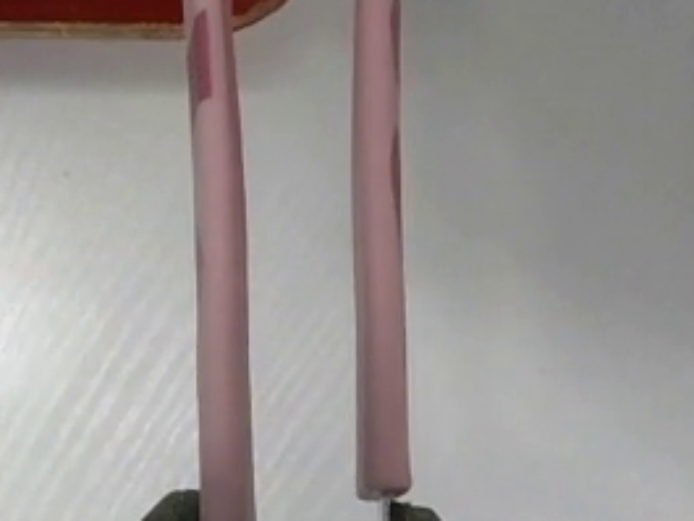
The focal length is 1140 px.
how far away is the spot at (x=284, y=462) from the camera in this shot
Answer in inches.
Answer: 10
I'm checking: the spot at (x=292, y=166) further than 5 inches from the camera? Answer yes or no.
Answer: yes
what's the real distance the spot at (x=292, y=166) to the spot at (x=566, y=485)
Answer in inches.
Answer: 4
